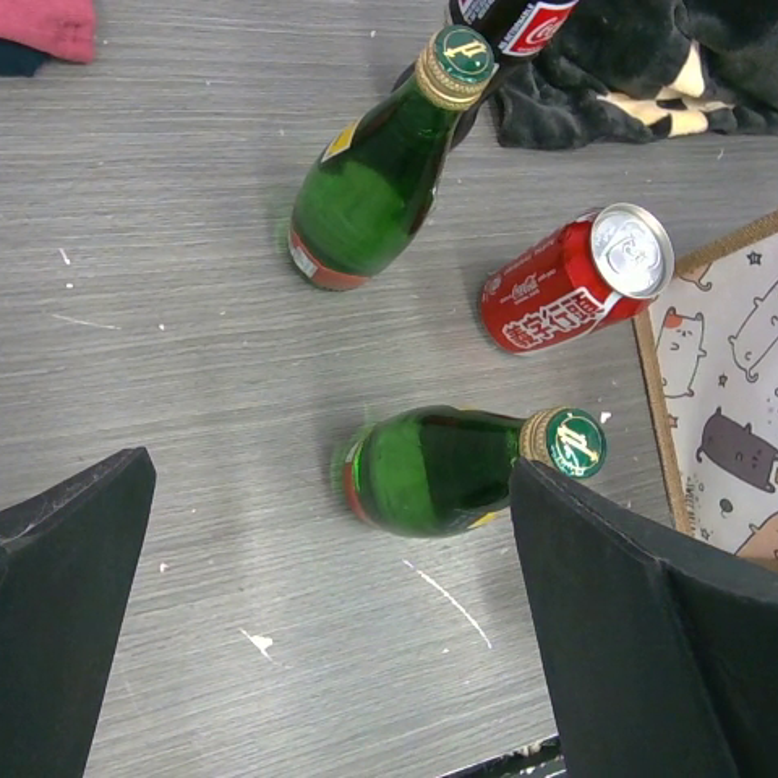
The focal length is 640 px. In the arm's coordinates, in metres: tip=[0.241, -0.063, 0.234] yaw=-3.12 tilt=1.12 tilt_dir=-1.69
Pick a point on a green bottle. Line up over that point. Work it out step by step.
Green bottle: at (365, 195)
Spot straight below the gripper: (222, 505)
Gap right in the image ≈ 0.049 m
Gap up in the image ≈ 0.144 m
Image right, in the arm's axes = (cos(yaw), sin(yaw)) = (cos(-3.12), sin(-3.12)) = (-1.000, -0.022)
Image up, in the arm's axes = (-sin(yaw), cos(yaw)) = (0.022, -1.000)
Move = gap right × image right + gap up × image up = 0.049 × (-1.000, -0.022) + 0.144 × (0.022, -1.000) = (-0.046, -0.145) m
Goal = tip + move = (0.241, -0.063) + (-0.046, -0.145) = (0.195, -0.208) m
Distance to move = √((-0.046)² + (-0.145)²) = 0.152 m
Lined up already (within 0.02 m)? 0.152 ≥ 0.02, so no
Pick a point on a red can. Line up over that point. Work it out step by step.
Red can: at (600, 271)
Spot straight below the gripper: (222, 505)
Gap right in the image ≈ 0.176 m
Gap up in the image ≈ 0.118 m
Image right, in the arm's axes = (cos(yaw), sin(yaw)) = (cos(-3.12), sin(-3.12)) = (-1.000, -0.022)
Image up, in the arm's axes = (-sin(yaw), cos(yaw)) = (0.022, -1.000)
Move = gap right × image right + gap up × image up = 0.176 × (-1.000, -0.022) + 0.118 × (0.022, -1.000) = (-0.173, -0.122) m
Goal = tip + move = (0.241, -0.063) + (-0.173, -0.122) = (0.068, -0.185) m
Distance to move = √((-0.173)² + (-0.122)²) = 0.212 m
Lined up already (within 0.02 m)? 0.212 ≥ 0.02, so no
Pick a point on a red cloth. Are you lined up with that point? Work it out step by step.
Red cloth: at (55, 28)
Spot straight below the gripper: (222, 505)
Gap right in the image ≈ -0.112 m
Gap up in the image ≈ 0.263 m
Image right, in the arm's axes = (cos(yaw), sin(yaw)) = (cos(-3.12), sin(-3.12)) = (-1.000, -0.022)
Image up, in the arm's axes = (-sin(yaw), cos(yaw)) = (0.022, -1.000)
Move = gap right × image right + gap up × image up = -0.112 × (-1.000, -0.022) + 0.263 × (0.022, -1.000) = (0.118, -0.261) m
Goal = tip + move = (0.241, -0.063) + (0.118, -0.261) = (0.359, -0.324) m
Distance to move = √(0.118² + (-0.261)²) = 0.286 m
Lined up (within 0.02 m)? 0.286 ≥ 0.02, so no
